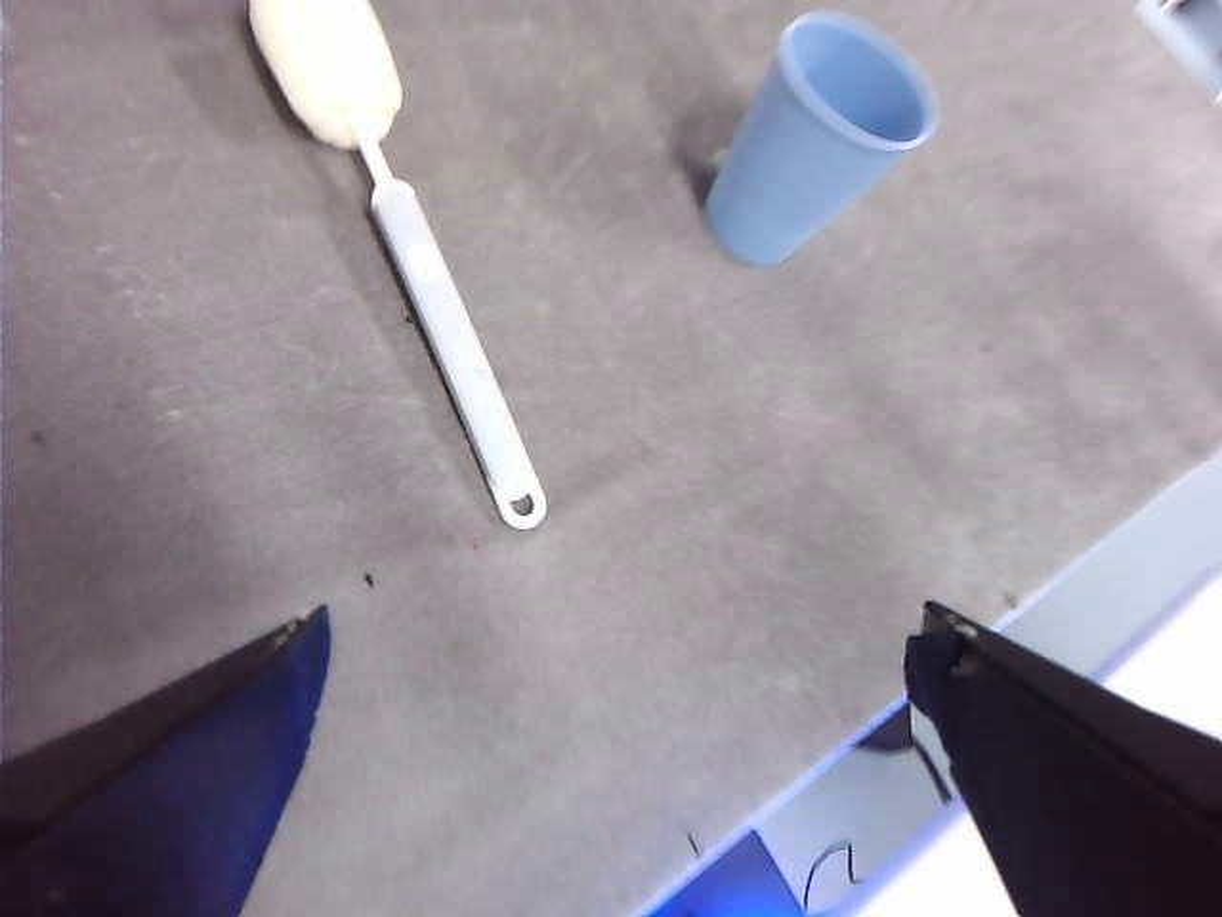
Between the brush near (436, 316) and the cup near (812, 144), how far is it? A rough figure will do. around 19 centimetres
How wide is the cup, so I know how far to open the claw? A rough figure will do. around 7 centimetres
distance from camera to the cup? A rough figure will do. around 40 centimetres
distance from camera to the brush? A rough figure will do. around 37 centimetres
